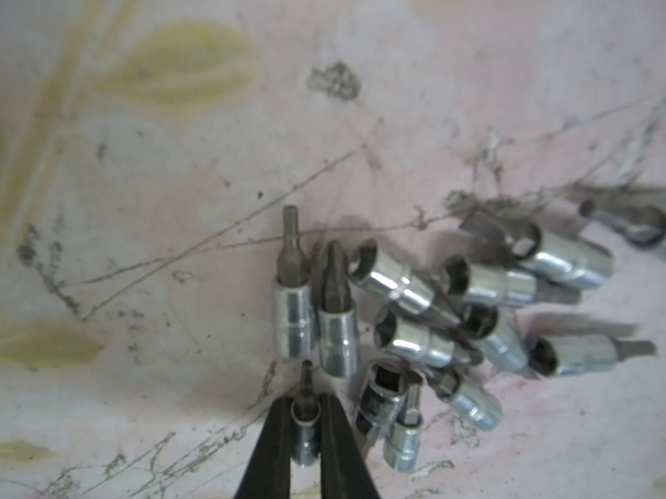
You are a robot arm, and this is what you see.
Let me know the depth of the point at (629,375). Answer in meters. It's about 0.105 m away.
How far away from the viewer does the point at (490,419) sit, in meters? The camera is 0.091 m from the point at (490,419).
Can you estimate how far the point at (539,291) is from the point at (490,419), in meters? It's about 0.040 m.
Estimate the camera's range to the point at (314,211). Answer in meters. Maybe 0.067 m.
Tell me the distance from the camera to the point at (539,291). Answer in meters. The depth is 0.074 m.
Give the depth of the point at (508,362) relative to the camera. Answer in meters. Depth: 0.082 m.
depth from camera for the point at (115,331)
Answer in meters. That's 0.075 m.
